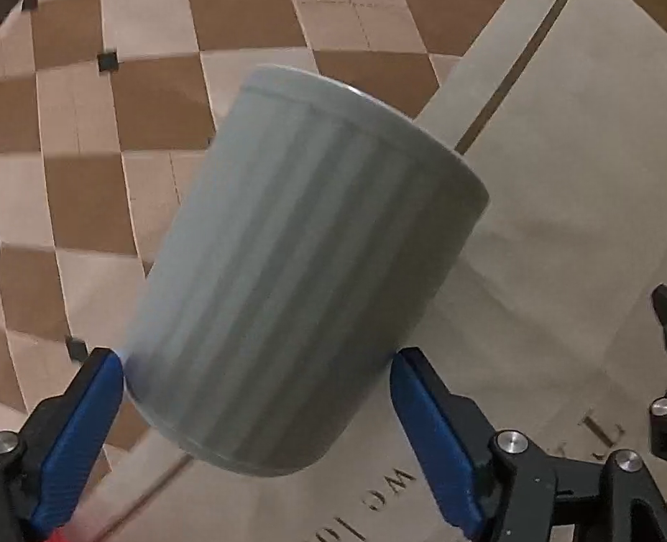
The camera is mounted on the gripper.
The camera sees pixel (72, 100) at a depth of 18.4 cm.
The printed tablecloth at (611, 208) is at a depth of 16.9 cm.
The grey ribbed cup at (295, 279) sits 9.5 cm from the camera.
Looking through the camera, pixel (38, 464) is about 5.8 cm away.
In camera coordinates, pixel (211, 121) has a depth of 18.0 cm.
